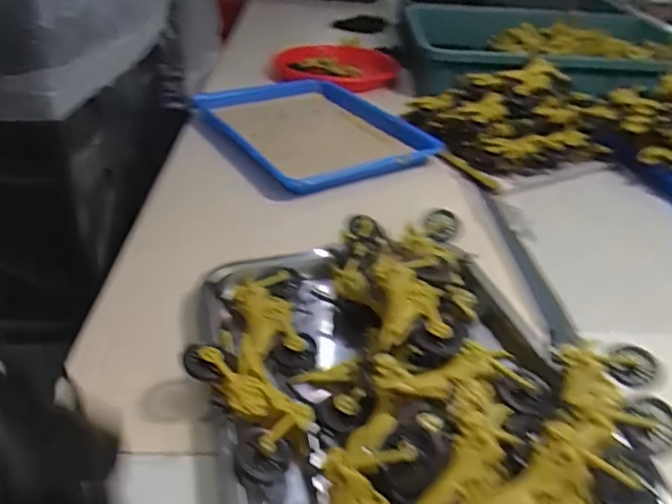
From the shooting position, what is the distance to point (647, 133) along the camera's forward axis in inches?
27.82

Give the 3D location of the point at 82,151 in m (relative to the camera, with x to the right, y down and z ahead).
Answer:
(-0.243, -0.097, 0.522)

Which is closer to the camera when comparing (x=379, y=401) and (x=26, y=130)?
(x=379, y=401)

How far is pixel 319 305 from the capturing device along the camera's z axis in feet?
1.564

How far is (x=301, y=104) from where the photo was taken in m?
0.877

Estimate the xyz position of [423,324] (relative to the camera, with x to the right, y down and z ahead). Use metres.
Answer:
(0.064, 0.053, 0.397)

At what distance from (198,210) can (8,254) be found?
227 mm

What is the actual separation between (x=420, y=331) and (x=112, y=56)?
34.5 centimetres

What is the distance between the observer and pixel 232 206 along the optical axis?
679 millimetres

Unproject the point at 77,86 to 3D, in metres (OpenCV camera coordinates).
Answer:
(-0.205, -0.131, 0.434)

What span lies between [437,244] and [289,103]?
0.468m

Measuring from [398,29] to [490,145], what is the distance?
679mm

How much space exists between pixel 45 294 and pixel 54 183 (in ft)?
0.401

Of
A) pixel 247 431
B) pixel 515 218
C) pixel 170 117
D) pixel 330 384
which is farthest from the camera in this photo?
pixel 170 117

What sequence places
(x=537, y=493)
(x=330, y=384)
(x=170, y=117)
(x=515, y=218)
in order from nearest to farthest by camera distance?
1. (x=537, y=493)
2. (x=330, y=384)
3. (x=515, y=218)
4. (x=170, y=117)

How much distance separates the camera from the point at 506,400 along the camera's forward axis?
0.362m

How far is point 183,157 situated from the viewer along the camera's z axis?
765 millimetres

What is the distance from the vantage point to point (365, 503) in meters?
0.305

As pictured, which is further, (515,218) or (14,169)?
(515,218)

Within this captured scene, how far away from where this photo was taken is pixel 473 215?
71.0 centimetres

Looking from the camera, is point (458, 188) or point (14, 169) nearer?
point (14, 169)

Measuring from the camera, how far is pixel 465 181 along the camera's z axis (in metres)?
0.721

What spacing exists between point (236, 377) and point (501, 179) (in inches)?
18.79
